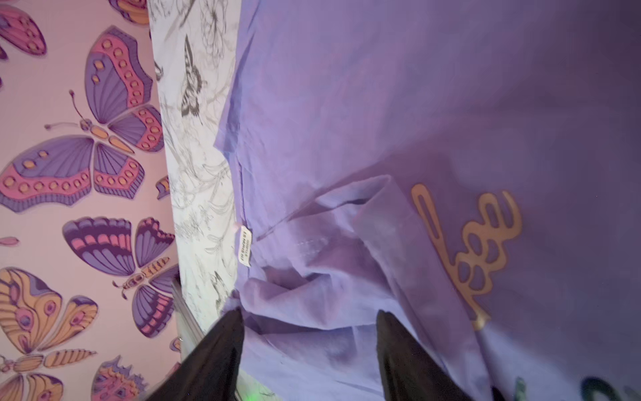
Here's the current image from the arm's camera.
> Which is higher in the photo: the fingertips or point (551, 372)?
the fingertips
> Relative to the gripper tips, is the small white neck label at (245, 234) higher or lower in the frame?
higher
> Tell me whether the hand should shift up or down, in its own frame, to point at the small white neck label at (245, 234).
down
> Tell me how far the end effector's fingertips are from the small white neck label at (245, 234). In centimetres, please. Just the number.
15.1
